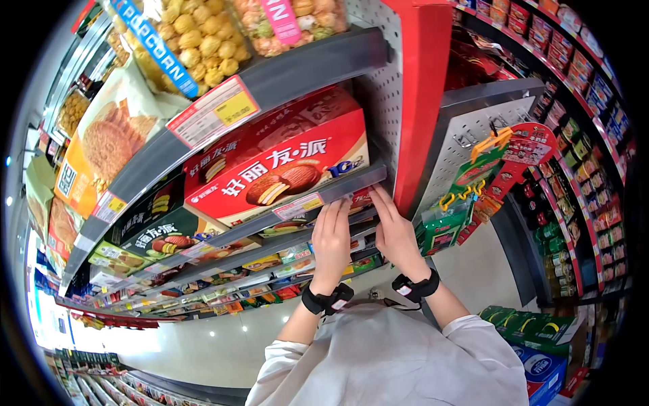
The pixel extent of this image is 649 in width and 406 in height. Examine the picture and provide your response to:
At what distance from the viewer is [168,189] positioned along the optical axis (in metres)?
0.25

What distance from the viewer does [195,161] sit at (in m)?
0.24

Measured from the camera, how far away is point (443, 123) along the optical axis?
6.63 inches

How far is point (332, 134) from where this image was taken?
22.5 cm

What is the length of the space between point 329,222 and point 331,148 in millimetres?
115

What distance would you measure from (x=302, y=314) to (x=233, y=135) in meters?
0.31

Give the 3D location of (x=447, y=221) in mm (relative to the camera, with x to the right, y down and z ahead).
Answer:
(219, 25, 320)

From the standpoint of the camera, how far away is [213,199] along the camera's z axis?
0.24 metres

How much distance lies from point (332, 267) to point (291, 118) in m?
0.22

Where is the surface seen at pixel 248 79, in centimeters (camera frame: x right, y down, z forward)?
(-5.2, -8.9, 11.8)

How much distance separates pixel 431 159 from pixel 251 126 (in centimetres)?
22.9

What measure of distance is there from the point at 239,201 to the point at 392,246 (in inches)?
10.08

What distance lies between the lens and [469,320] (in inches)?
10.77

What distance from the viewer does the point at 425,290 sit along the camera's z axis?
0.32 m

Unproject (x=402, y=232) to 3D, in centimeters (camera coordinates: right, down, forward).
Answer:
(13.3, 4.2, 33.4)

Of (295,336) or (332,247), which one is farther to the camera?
(295,336)

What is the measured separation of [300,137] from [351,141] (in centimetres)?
6.7

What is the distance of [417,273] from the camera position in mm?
332

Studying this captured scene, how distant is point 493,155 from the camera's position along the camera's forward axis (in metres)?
0.20
